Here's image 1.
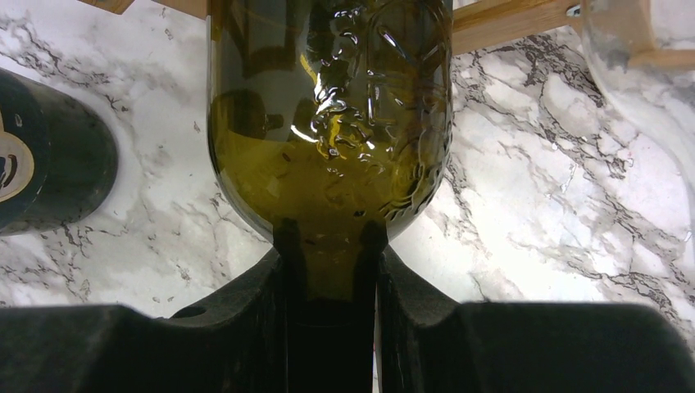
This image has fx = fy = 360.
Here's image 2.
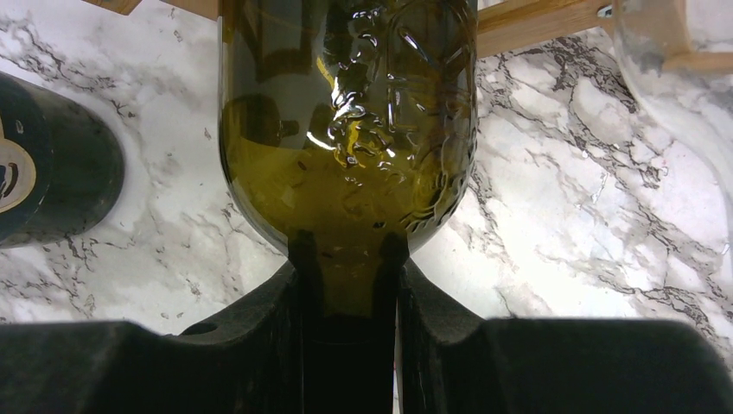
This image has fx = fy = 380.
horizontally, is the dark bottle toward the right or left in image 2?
left
